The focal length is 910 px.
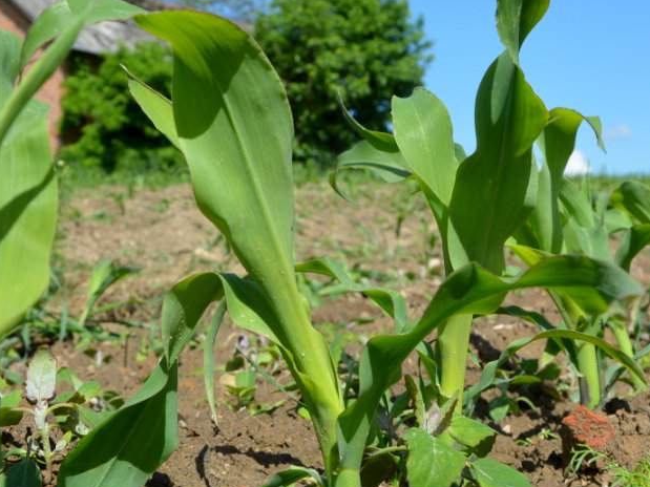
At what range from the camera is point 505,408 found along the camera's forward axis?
6.70ft

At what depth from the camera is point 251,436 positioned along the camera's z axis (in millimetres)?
1942

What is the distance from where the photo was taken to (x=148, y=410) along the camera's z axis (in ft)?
4.31

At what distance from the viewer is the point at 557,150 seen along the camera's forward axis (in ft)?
5.94

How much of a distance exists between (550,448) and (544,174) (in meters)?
0.61

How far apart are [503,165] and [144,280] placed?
2632mm

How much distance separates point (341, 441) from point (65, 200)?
4.57m

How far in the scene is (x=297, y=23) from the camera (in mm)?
13666

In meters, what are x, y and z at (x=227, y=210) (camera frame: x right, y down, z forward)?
(-0.13, -0.05, 1.23)

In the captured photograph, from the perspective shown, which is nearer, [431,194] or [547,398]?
[431,194]

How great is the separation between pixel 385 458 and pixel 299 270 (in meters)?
0.35

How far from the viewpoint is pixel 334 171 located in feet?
5.53

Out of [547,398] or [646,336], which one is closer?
[547,398]

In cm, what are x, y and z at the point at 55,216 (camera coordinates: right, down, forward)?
(-33, -3, 109)

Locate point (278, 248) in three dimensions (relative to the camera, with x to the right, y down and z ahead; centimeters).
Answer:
(-6, 1, 127)

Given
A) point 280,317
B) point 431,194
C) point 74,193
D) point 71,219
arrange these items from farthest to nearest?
point 74,193, point 71,219, point 431,194, point 280,317

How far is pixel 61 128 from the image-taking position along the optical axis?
53.8 feet

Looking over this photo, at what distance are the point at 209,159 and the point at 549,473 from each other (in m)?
1.11

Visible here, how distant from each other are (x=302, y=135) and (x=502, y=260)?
1220 cm

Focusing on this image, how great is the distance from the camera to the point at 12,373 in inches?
90.5

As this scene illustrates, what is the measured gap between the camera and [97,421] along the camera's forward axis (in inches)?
60.7

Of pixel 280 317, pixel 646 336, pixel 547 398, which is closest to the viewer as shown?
pixel 280 317

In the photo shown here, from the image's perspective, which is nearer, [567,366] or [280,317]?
[280,317]
